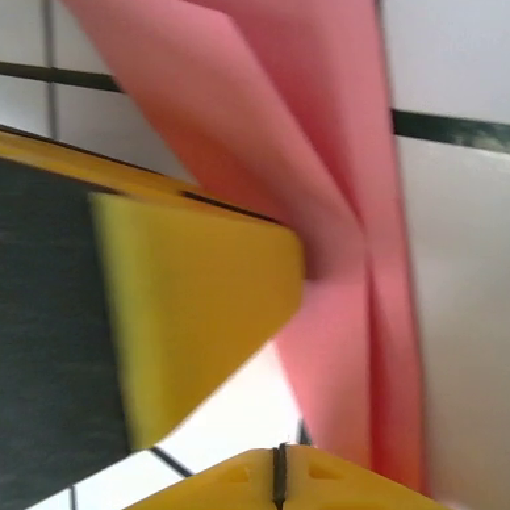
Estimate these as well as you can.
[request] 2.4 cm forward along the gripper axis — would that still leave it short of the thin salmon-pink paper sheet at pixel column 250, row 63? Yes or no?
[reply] Yes
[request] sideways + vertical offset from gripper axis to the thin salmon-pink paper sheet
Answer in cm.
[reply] Left 0.6 cm; up 6.6 cm
